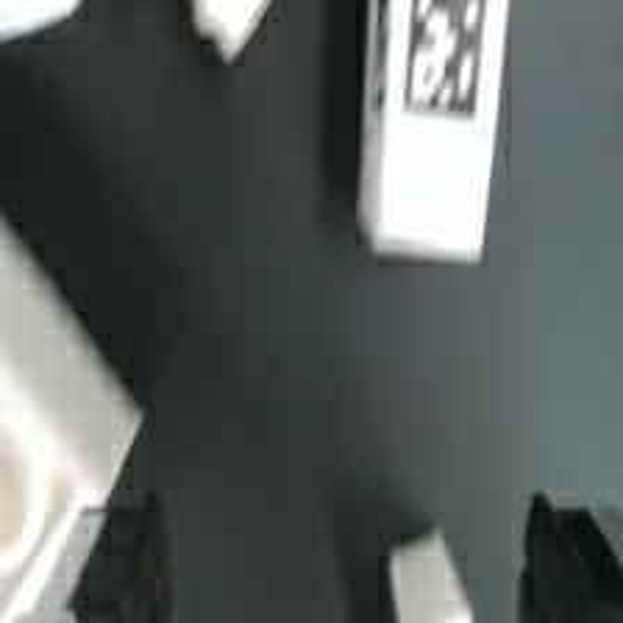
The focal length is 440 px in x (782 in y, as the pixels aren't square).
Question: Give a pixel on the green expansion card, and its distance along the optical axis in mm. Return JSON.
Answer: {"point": null, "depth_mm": null}

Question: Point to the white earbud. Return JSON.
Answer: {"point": null}

Question: Give a pixel on a tagged leg, and its distance along the optical axis in mm. Return JSON.
Answer: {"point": [438, 126], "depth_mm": 116}

